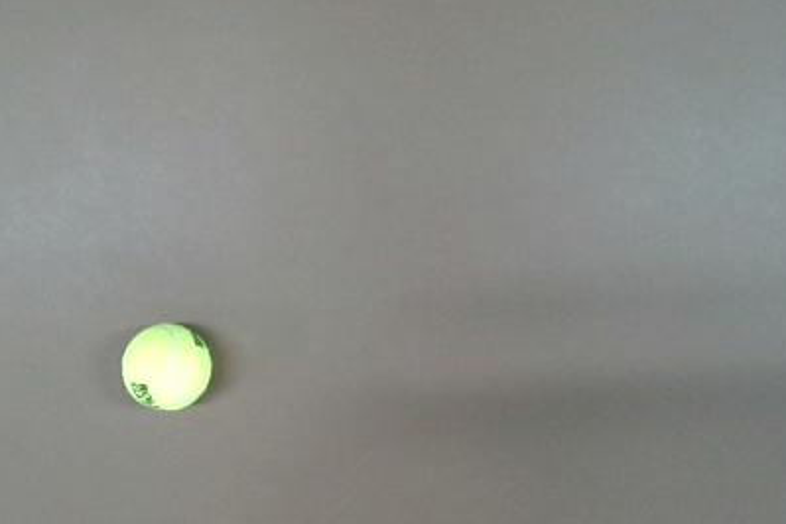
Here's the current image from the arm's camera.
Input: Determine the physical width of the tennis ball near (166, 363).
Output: It measures about 6.8 centimetres.
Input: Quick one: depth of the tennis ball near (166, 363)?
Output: Its depth is about 57.9 centimetres.
